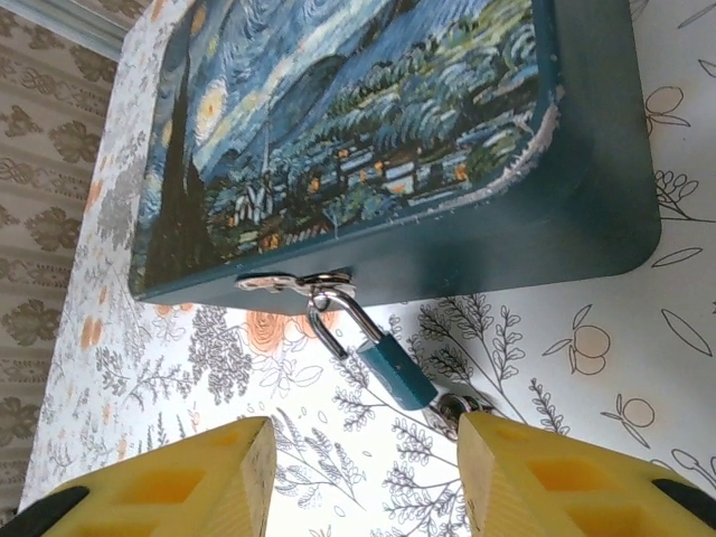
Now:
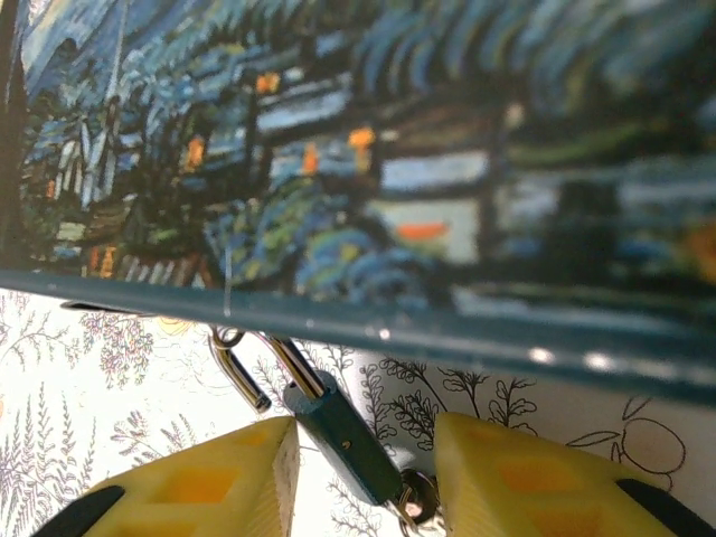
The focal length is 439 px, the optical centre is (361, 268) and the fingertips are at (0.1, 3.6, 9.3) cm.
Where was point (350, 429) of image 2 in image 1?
[400, 358]
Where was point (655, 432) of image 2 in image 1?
[592, 333]
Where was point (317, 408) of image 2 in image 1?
[376, 345]
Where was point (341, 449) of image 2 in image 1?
[395, 368]
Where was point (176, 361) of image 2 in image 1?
[270, 370]
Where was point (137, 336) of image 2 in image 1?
[237, 358]
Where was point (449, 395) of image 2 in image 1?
[467, 342]
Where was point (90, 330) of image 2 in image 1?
[198, 364]
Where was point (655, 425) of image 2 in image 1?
[591, 328]
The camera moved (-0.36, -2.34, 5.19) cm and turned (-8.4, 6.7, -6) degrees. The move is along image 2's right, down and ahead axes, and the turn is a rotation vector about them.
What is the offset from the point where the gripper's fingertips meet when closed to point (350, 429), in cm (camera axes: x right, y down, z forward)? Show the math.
In image 1: (400, 358)
Lens distortion: small
Corrected for the turn = (400, 358) rotated by (8.4, -6.7, 6) degrees = (342, 293)
Disparity in y = 293 − 429 = -136 px
Pixels from centre = 293 − 268 = 25 px
Depth = (focal length × move down − pixels from centre × move ahead) / disparity = (439 × (-2.34) − 25 × 5.19) / (-136) = (-1027.26 − 129.75) / (-136) = -1157.01 / (-136) = 8.5 cm
Right of the camera = (x − centre x) × depth / focal length = (350 − 361) × 8.5 / 439 = -0.2 cm
Down from the camera = (y − centre y) × depth / focal length = (429 − 268) × 8.5 / 439 = 3.1 cm
From the fingertips = (right, down, depth) − fingertips = (-0.2, 3.1, 8.5) − (0.1, 3.6, 9.3) = (-0.3, -0.5, -0.8) cm
Between the fingers? yes
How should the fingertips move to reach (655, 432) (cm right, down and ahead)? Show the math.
In image 1: (592, 333)
Lens distortion: small
Corrected for the turn = (592, 333) rotated by (8.4, -6.7, 6) degrees = (523, 286)
Disparity in y = 286 − 432 = -146 px
Pixels from centre = 286 − 268 = 18 px
Depth = (focal length × move down − pixels from centre × move ahead) / disparity = (439 × (-2.34) − 18 × 5.19) / (-146) = (-1027.26 − 93.42) / (-146) = -1120.68 / (-146) = 7.7 cm
Right of the camera = (x − centre x) × depth / focal length = (655 − 361) × 7.7 / 439 = 5.2 cm
Down from the camera = (y − centre y) × depth / focal length = (432 − 268) × 7.7 / 439 = 2.9 cm
From the fingertips = (right, down, depth) − fingertips = (5.2, 2.9, 7.7) − (0.1, 3.6, 9.3) = (5.1, -0.7, -1.6) cm
Between the fingers? no
